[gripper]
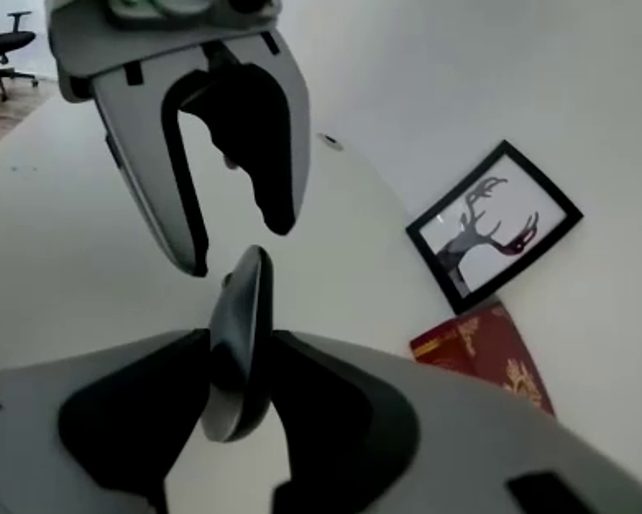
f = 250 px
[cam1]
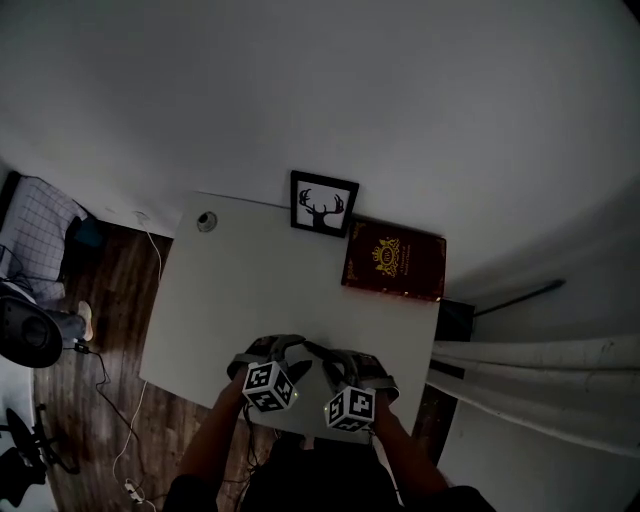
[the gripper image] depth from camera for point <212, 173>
23.5 cm

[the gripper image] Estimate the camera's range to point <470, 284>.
33.6 cm

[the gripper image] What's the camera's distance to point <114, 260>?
12.5 cm

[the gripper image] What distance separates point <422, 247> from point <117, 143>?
40.0 cm

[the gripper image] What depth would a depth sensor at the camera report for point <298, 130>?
11.9 cm

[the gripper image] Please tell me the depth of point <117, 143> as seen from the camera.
5.9 cm

